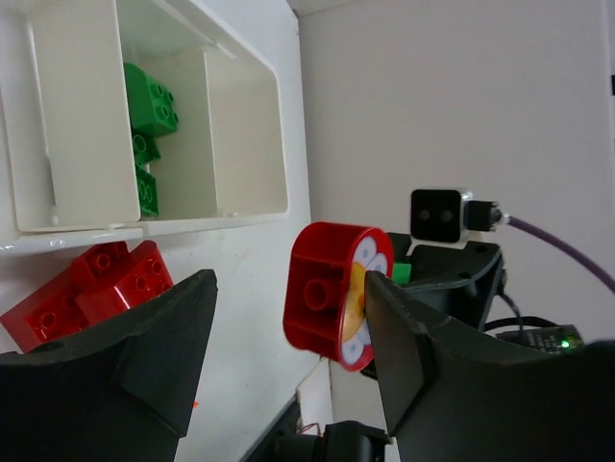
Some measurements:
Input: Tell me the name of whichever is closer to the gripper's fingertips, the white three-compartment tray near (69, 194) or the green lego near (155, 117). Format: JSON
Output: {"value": "white three-compartment tray"}
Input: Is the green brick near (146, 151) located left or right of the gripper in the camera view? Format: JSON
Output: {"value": "left"}
